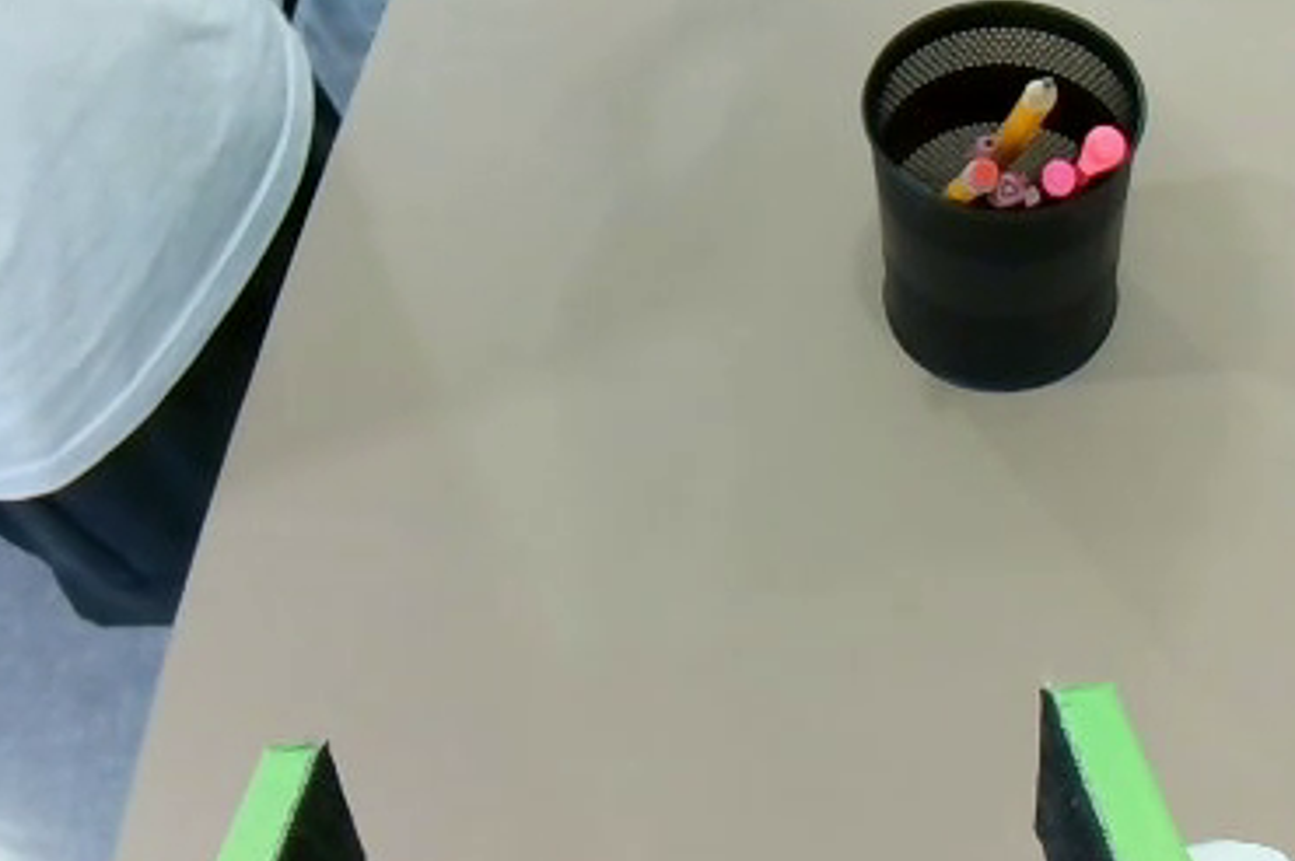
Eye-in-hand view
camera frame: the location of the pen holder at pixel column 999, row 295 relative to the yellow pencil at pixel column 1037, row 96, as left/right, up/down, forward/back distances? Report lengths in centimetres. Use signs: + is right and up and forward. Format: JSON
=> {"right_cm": -1.0, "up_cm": -5.8, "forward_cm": 1.3}
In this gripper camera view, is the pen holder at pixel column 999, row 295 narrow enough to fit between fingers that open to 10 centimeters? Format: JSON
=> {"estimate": true}
